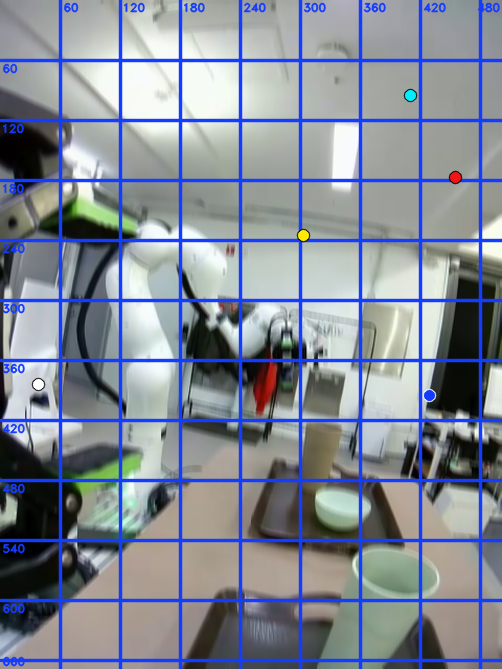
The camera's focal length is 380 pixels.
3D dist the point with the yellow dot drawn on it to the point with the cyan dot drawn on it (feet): 10.3
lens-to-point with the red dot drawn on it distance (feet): 7.6
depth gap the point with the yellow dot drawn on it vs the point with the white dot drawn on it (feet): 11.8
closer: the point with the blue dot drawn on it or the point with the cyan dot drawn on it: point with the cyan dot drawn on it
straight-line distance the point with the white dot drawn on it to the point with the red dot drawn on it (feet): 9.4
